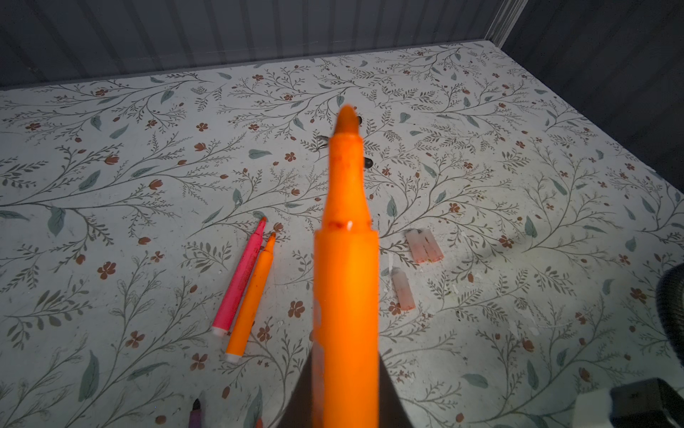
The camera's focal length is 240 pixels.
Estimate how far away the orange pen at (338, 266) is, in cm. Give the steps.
Real size ≈ 1.4 cm
Endpoints: (314, 266), (378, 266)
Size in the image = 378 - 314 = 64 px
Depth = focal length × real size / size in the image = 240 × 1.4 / 64 = 5.2 cm
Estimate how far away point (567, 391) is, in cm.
23.6
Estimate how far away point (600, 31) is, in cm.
49.0
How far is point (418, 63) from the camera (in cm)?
53.0
